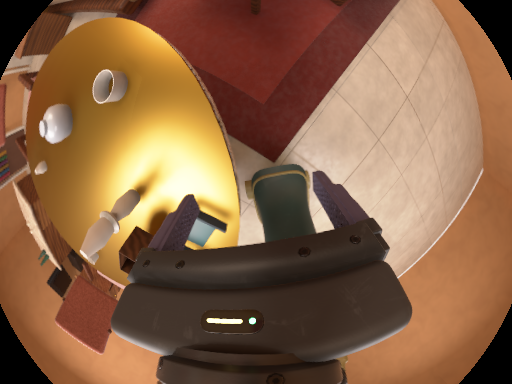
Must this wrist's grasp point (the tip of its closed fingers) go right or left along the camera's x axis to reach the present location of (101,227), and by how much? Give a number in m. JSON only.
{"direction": "left", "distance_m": 0.369}

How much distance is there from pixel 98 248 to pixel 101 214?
0.097 metres

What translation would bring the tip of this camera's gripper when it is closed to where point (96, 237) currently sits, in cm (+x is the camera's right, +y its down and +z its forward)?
(-36.6, 10.5, 10.2)

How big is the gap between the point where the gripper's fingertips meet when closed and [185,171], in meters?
0.320

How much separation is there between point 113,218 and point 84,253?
12.4cm

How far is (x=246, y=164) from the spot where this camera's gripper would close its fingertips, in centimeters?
108.0

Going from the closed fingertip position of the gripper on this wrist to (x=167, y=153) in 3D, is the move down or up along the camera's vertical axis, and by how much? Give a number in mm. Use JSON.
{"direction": "up", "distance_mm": 99}

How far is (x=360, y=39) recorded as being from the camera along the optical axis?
687mm

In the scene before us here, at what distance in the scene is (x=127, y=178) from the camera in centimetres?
41.5

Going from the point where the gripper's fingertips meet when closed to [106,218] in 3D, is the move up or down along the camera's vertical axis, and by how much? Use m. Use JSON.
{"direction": "down", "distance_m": 0.067}

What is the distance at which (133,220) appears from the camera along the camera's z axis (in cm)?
49.7

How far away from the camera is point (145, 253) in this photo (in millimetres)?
70

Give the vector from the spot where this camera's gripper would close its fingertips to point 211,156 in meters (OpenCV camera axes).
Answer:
(-0.105, -0.086, 0.241)

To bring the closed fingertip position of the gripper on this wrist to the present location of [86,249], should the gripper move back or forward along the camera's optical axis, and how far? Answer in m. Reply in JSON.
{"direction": "forward", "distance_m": 0.069}

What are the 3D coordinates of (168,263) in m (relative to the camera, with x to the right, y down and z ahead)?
(-0.038, 0.031, 0.062)

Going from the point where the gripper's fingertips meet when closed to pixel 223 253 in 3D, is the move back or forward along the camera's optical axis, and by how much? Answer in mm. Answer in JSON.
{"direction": "back", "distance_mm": 89}

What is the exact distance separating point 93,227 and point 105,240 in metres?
0.044

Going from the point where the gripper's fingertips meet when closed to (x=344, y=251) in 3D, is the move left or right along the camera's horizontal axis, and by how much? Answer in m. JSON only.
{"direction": "right", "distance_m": 0.035}

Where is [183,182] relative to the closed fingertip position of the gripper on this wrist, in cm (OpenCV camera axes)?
(-19.3, -2.6, 27.4)

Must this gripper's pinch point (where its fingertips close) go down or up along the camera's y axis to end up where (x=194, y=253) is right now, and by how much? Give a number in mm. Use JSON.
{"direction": "down", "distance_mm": 27}
